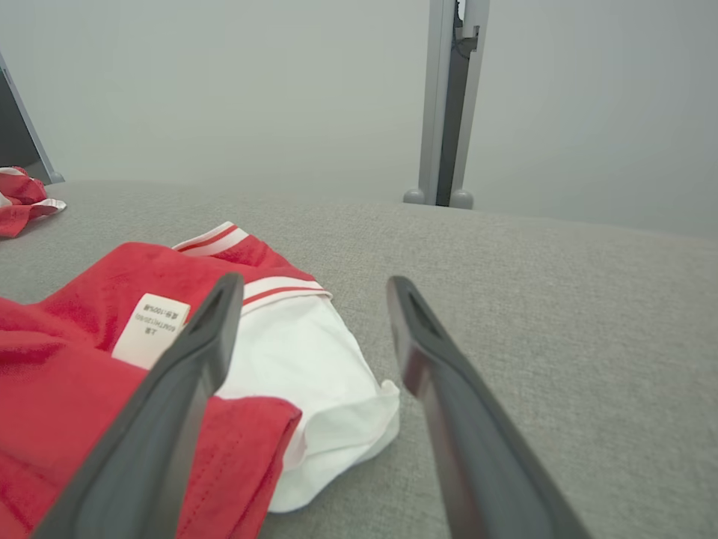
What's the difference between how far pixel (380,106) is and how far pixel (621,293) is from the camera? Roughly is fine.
419 mm
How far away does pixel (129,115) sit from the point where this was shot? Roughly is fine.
826 mm
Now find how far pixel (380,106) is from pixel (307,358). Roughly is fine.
587 mm
